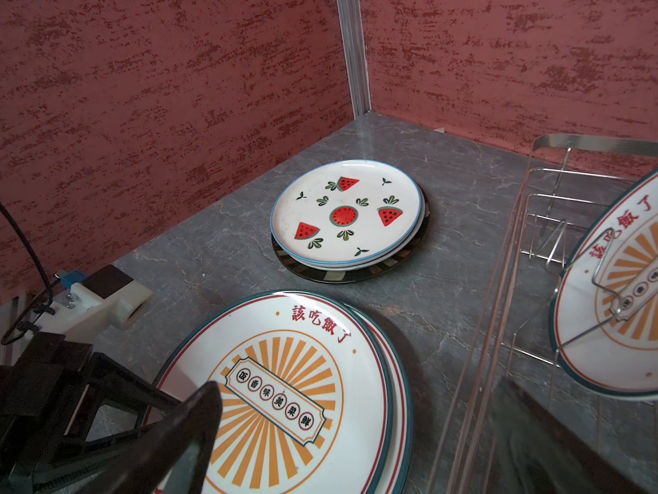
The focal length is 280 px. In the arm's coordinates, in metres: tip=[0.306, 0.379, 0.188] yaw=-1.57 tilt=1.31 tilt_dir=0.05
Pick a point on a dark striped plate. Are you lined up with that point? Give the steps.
Dark striped plate: at (334, 277)
Where the gripper would land if lowered vertically: (387, 481)
Gap right in the picture ≈ -0.045 m
Gap up in the picture ≈ 0.177 m
Picture right, in the arm's axes = (cos(yaw), sin(yaw)) = (cos(-1.57), sin(-1.57)) = (0.001, -1.000)
Picture up, in the arm's axes = (-sin(yaw), cos(yaw)) = (1.000, 0.001)
Move = gap right · picture right + gap up · picture up = -0.045 · (0.001, -1.000) + 0.177 · (1.000, 0.001) = (0.177, 0.045) m
Target = tip + move = (0.306, 0.379) + (0.177, 0.045) = (0.483, 0.424) m
Distance to move = √(0.177² + 0.045²) = 0.183 m
Lined up (within 0.02 m)? 0.183 ≥ 0.02, so no
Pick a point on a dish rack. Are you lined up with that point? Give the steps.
Dish rack: at (496, 299)
Where the gripper would land if lowered vertically: (387, 481)
Gap right in the picture ≈ 0.127 m
Gap up in the picture ≈ 0.140 m
Picture right, in the arm's axes = (cos(yaw), sin(yaw)) = (cos(-1.57), sin(-1.57)) = (0.001, -1.000)
Picture up, in the arm's axes = (-sin(yaw), cos(yaw)) = (1.000, 0.001)
Move = gap right · picture right + gap up · picture up = 0.127 · (0.001, -1.000) + 0.140 · (1.000, 0.001) = (0.140, -0.127) m
Target = tip + move = (0.306, 0.379) + (0.140, -0.127) = (0.446, 0.252) m
Distance to move = √(0.140² + (-0.127)²) = 0.189 m
Lined up (within 0.02 m)? 0.189 ≥ 0.02, so no
